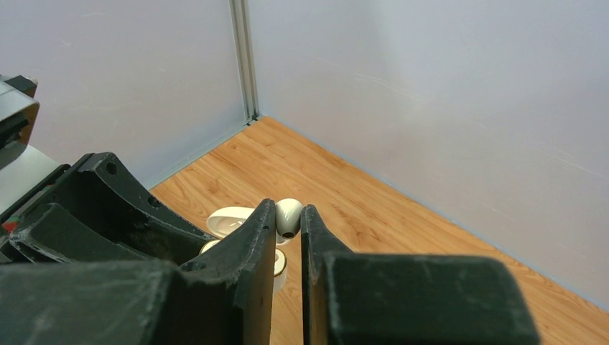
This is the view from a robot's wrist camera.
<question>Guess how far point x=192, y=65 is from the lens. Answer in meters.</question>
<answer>It's about 0.708 meters away.</answer>
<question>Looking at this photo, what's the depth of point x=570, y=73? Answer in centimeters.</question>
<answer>It's about 39.3 centimeters away.</answer>
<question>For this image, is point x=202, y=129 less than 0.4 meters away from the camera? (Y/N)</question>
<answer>N</answer>
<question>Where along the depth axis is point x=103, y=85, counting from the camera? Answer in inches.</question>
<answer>Depth: 23.0 inches.</answer>
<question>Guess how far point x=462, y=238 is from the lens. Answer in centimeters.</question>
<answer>Looks like 62.7 centimeters.</answer>
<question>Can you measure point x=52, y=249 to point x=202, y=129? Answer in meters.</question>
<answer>Approximately 0.717 meters.</answer>
